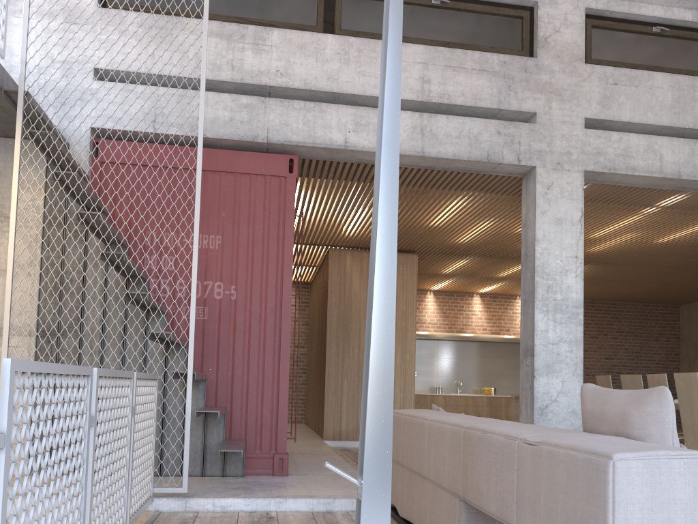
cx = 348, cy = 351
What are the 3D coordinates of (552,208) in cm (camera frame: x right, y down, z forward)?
(207, -146, 609)

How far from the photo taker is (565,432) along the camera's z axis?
95.5 inches

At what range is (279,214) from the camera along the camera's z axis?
5794mm

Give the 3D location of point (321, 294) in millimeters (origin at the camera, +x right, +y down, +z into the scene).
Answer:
(-505, -1055, 10930)

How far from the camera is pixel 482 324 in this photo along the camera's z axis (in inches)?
559

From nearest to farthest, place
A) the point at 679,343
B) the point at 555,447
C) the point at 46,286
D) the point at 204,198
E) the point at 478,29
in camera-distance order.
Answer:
the point at 555,447, the point at 46,286, the point at 204,198, the point at 478,29, the point at 679,343

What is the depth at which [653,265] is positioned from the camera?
1058cm

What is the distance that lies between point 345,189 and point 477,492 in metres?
5.01

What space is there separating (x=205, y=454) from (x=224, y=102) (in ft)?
10.8

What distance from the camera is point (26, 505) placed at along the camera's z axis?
6.52ft

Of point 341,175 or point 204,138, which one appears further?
point 341,175

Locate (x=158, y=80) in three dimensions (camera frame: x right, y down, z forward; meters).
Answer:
(-1.82, -2.58, 5.70)

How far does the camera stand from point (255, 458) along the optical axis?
5618 mm

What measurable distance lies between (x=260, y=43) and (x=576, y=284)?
3910 millimetres

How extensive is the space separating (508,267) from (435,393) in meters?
3.57

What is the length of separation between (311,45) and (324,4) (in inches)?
20.0

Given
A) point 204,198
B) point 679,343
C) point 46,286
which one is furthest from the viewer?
point 679,343

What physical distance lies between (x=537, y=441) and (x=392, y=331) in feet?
2.48

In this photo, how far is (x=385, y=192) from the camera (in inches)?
73.6

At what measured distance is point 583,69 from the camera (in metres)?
6.23

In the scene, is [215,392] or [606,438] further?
[215,392]

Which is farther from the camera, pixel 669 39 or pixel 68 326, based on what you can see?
pixel 669 39

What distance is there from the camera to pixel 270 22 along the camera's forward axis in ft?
19.1
